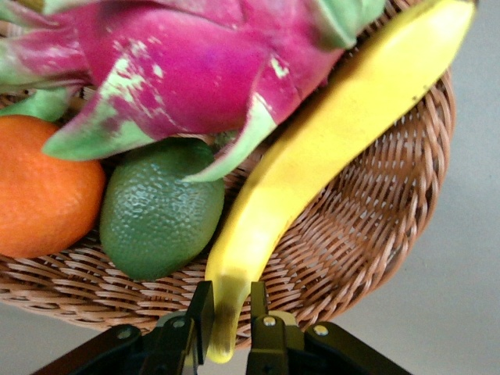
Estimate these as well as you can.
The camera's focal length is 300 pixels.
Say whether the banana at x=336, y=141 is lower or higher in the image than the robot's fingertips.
higher
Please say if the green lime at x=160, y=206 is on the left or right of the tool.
left
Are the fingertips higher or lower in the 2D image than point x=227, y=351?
higher
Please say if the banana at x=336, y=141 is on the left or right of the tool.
right
